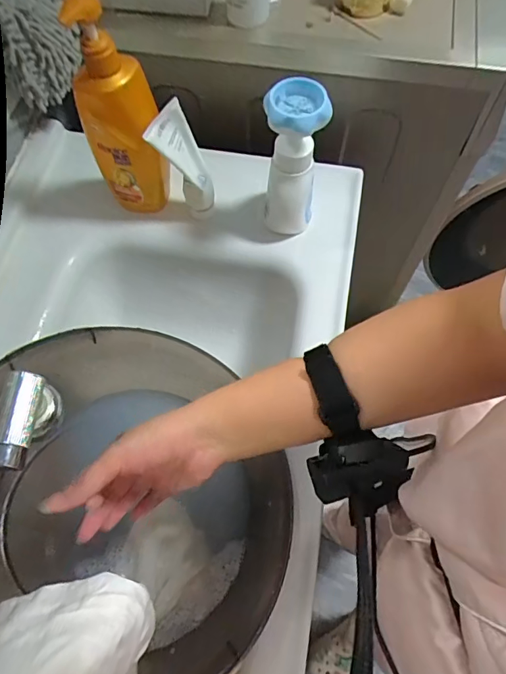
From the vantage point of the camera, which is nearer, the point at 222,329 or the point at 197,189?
the point at 197,189

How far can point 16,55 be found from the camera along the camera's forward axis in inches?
21.85

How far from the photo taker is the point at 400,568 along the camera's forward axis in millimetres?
364

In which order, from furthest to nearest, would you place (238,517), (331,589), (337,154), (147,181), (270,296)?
(331,589)
(337,154)
(270,296)
(147,181)
(238,517)

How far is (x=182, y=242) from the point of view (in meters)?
0.637

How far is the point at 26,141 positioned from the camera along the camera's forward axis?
65.6 centimetres

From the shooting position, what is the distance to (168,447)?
322 millimetres

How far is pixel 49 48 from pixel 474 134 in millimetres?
598

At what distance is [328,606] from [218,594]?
84.1 centimetres

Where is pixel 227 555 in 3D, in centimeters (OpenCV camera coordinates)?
(-2.9, 25.3, 51.2)

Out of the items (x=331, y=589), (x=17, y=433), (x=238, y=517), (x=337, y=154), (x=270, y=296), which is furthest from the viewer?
(x=331, y=589)

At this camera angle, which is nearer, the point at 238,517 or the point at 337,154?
the point at 238,517

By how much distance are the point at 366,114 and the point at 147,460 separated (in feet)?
1.999

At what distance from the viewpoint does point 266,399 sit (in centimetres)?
33.3

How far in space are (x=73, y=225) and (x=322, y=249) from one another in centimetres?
34.8

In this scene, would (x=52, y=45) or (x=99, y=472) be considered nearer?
(x=99, y=472)

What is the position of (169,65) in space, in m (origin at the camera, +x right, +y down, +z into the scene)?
(-0.117, -0.377, 0.640)

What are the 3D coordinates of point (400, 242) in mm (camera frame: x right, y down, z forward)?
(294, -188, 923)

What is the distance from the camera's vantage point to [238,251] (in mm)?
639

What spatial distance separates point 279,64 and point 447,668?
0.675 m

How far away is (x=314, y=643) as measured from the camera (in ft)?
3.599

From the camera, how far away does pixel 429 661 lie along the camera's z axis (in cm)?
32.7

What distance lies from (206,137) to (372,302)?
522mm
